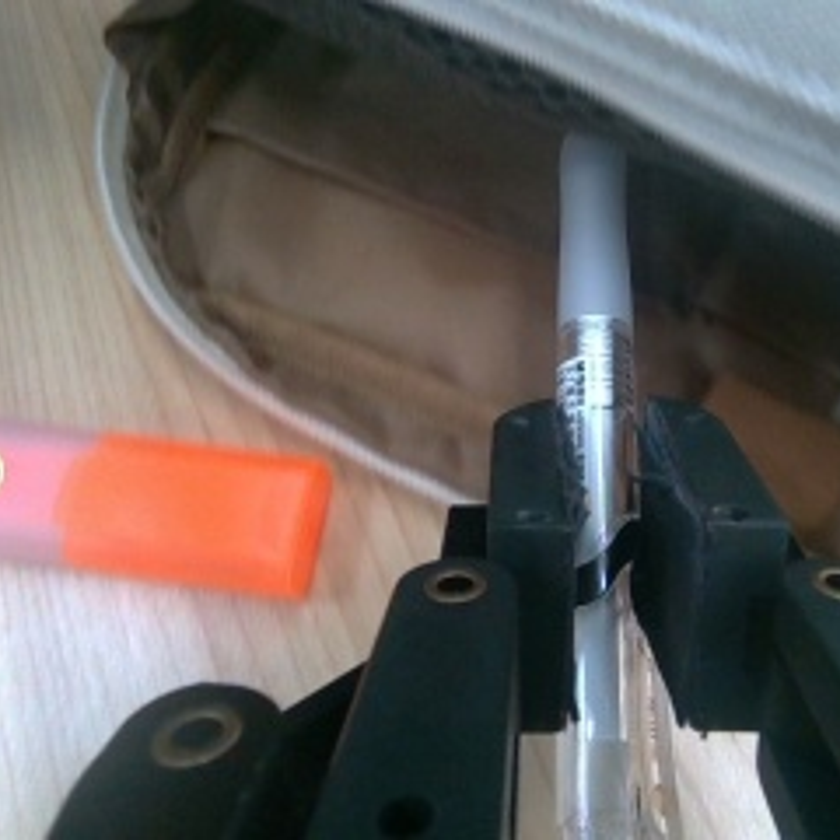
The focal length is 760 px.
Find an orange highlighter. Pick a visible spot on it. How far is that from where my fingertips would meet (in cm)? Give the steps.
Where the fingertips would meet: at (594, 463), depth ~ 11.2 cm
Orange highlighter: at (173, 512), depth ~ 12.7 cm
Ahead = object depth - fingertip depth = 12.7 - 11.2 = 1.5 cm
Right of the fingertips ~ -6.9 cm
Down from the fingertips ~ 0.9 cm
Straight-line distance = sqrt(ahead**2 + right**2 + down**2) = sqrt(1.5**2 + (-6.9)**2 + 0.9**2) = 7.1 cm
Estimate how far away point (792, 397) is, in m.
0.132
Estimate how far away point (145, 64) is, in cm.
15.0
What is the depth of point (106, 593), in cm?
13.5
